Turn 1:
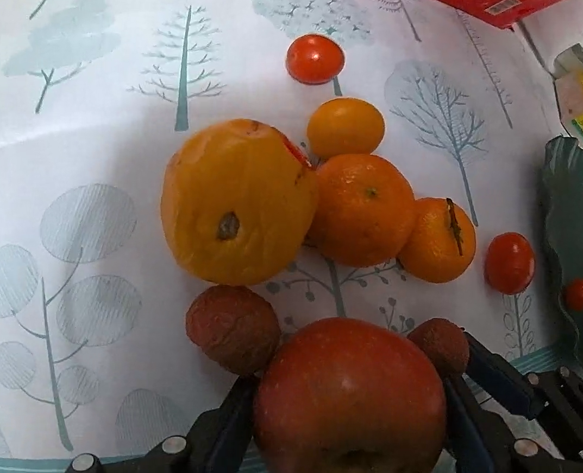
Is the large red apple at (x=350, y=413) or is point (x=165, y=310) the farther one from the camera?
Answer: point (x=165, y=310)
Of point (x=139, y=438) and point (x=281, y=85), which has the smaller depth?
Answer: point (x=139, y=438)
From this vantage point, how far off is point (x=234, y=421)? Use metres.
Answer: 0.085 m
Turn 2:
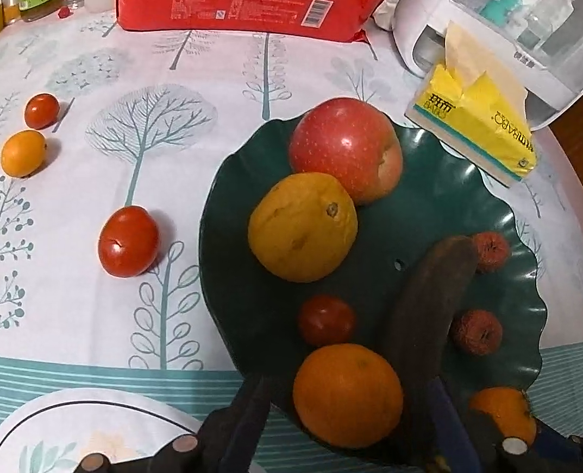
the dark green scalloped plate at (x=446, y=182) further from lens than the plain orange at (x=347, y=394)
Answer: yes
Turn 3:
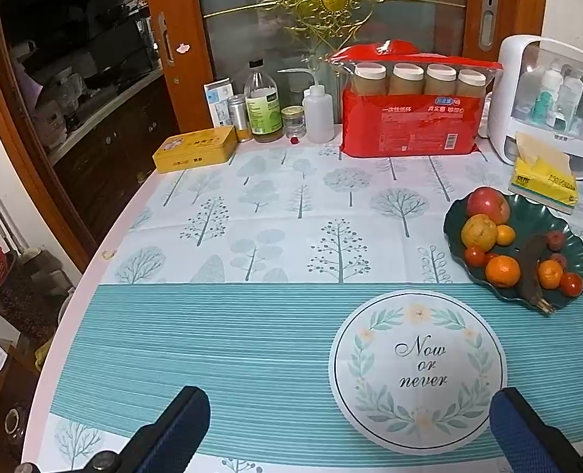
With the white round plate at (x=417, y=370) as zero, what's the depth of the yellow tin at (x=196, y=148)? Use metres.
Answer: 0.387 m
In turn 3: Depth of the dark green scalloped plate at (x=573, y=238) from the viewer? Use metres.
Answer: 0.394 m
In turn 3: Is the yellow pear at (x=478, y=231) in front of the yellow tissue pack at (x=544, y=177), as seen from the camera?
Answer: yes
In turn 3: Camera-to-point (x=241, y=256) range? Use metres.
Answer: 0.493 m
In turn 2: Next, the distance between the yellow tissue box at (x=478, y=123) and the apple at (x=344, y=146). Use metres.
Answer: 0.184 m
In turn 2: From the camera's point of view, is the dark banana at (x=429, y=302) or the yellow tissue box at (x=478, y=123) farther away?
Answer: the yellow tissue box
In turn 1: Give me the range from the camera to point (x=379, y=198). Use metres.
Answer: 0.119 m
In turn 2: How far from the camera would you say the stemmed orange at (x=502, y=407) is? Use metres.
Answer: 0.116 m
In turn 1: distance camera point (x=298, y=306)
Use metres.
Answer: 0.136 m
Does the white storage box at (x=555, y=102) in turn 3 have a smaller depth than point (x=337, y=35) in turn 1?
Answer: no
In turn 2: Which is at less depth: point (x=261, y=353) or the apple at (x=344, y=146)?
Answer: point (x=261, y=353)
